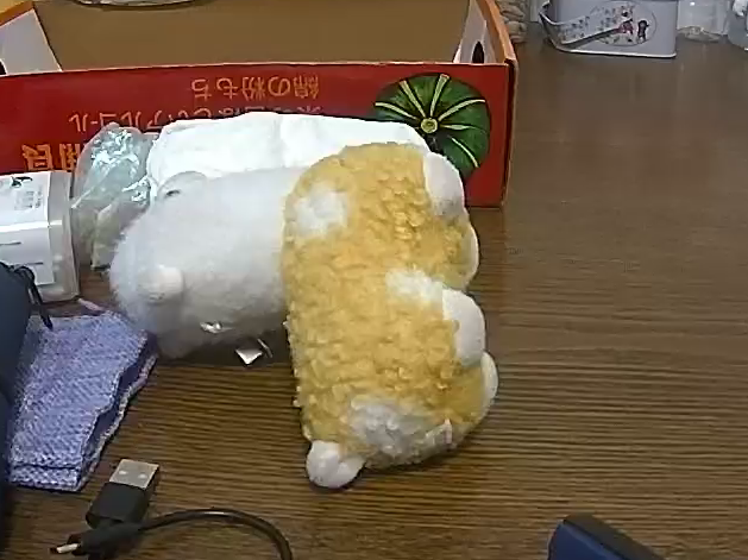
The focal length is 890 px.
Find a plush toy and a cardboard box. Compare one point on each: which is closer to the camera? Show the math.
Plush toy: at (393, 366), depth ≈ 23.1 cm
Cardboard box: at (23, 88), depth ≈ 40.9 cm
Comparison: 23.1 < 40.9
Closer: plush toy
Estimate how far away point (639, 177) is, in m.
0.436
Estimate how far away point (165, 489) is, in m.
0.254
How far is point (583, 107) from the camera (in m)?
0.545
